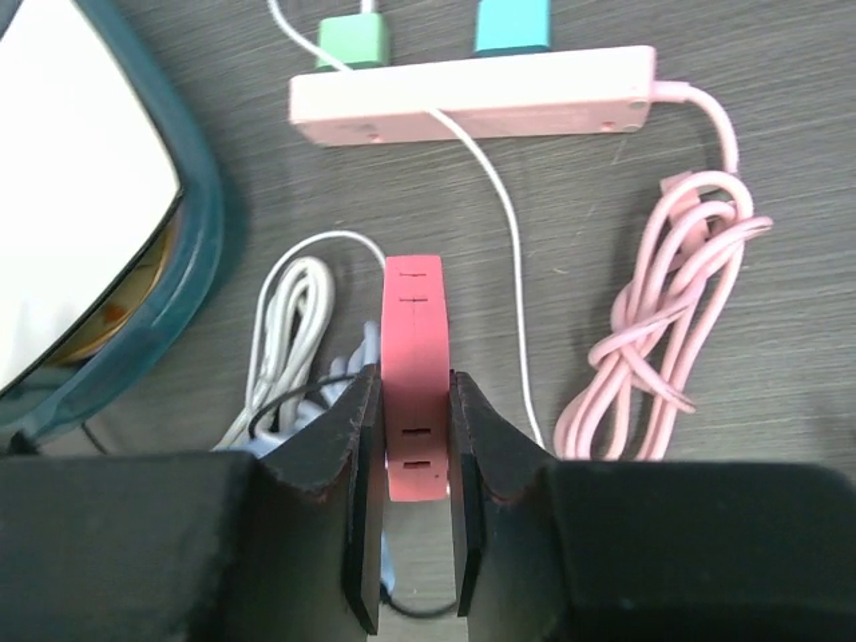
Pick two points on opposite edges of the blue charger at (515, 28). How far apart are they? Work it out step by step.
Physical span: about 4.1 cm
Edges: (476, 28), (550, 28)
Apparent span = 550 - 476 = 74 px
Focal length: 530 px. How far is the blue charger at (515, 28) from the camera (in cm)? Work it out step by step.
Distance from the camera = focal length * physical span / apparent span = 530 * 4.1 / 74 = 29.4 cm
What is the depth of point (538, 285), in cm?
30.9
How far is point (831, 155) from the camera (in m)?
0.275
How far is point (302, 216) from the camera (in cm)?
34.6
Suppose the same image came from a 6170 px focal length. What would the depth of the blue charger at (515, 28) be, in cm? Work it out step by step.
Distance from the camera = focal length * physical span / apparent span = 6170 * 4.1 / 74 = 341.9 cm
